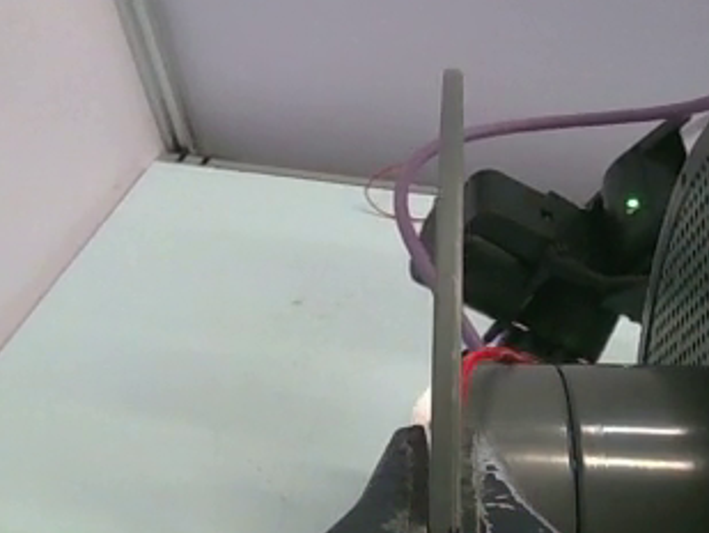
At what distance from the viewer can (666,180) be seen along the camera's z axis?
437 millimetres

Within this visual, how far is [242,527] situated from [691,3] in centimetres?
56.9

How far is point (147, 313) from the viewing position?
33.08 inches

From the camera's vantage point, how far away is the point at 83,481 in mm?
706

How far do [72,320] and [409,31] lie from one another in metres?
0.42

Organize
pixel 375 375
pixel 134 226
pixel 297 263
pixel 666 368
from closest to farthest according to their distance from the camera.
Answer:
pixel 666 368 → pixel 375 375 → pixel 297 263 → pixel 134 226

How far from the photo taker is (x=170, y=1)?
3.166ft

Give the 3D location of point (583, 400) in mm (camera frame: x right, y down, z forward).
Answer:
(46, 27, 173)

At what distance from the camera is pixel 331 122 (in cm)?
99.3

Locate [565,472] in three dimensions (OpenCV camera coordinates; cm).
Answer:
(4.0, 3.8, 16.2)

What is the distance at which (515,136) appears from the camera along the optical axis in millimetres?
909

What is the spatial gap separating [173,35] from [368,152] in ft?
0.78

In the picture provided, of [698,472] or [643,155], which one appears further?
[643,155]

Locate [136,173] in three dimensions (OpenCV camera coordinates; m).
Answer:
(-0.232, -0.098, 1.012)

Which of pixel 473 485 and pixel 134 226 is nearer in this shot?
pixel 473 485

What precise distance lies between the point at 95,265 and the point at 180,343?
0.507 feet

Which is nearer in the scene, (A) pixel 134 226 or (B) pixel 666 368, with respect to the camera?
(B) pixel 666 368

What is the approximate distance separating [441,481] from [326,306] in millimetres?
704

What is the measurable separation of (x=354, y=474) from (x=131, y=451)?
18.1 centimetres

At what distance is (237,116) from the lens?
1039 millimetres

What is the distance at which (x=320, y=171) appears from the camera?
1040 mm

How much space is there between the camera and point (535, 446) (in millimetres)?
167

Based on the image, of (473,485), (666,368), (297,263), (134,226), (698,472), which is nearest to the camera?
(473,485)
